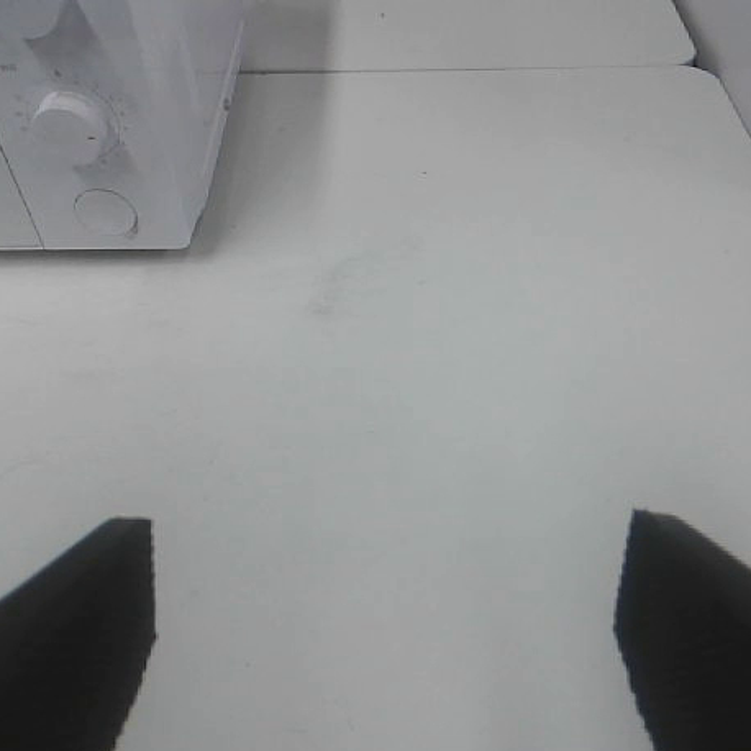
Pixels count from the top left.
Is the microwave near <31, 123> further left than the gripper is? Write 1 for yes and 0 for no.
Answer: 1
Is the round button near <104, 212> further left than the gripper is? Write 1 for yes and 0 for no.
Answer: 1
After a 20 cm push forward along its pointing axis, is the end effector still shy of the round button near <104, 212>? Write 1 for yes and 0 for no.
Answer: 1
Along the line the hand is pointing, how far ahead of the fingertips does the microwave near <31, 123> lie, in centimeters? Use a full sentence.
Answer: In the gripper's forward direction, the gap from the tips to the microwave near <31, 123> measures 35.6 cm.
